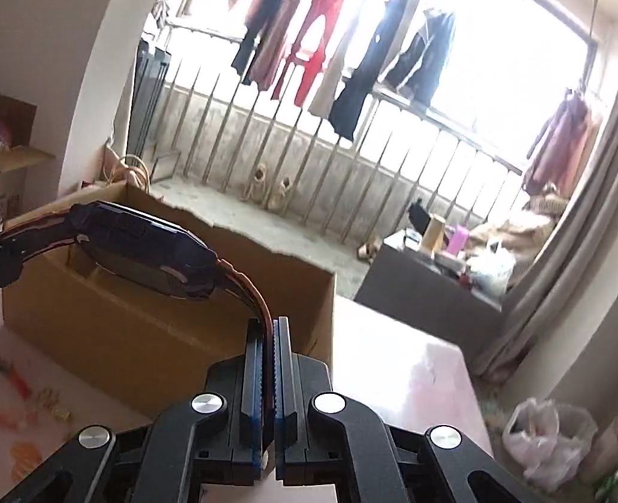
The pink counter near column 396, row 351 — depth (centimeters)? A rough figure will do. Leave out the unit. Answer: 57
